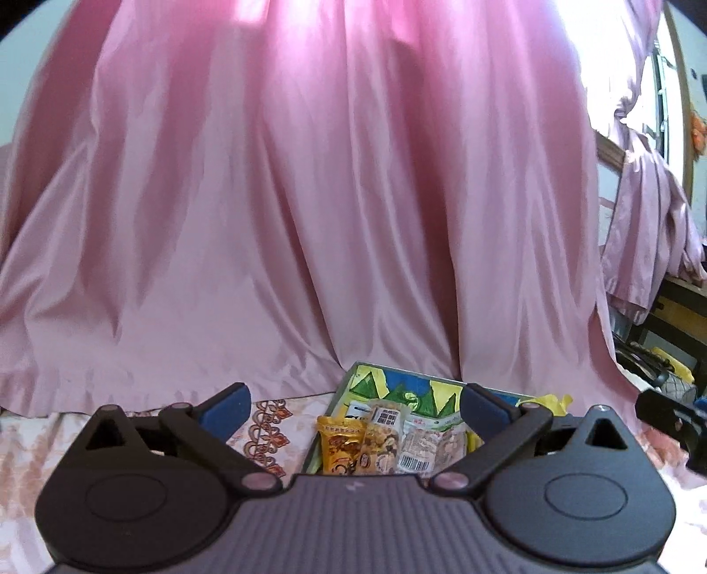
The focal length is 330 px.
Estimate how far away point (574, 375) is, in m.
0.50
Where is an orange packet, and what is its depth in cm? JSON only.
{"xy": [340, 446], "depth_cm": 34.0}
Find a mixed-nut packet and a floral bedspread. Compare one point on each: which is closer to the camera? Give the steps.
Mixed-nut packet: pixel (382, 441), depth ≈ 31.6 cm
Floral bedspread: pixel (269, 423), depth ≈ 38.6 cm
Compare the depths: 31.6 < 38.6
Answer: mixed-nut packet
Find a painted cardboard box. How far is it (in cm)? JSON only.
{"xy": [397, 386], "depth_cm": 49.2}
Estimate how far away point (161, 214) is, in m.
0.42
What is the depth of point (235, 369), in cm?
46.1
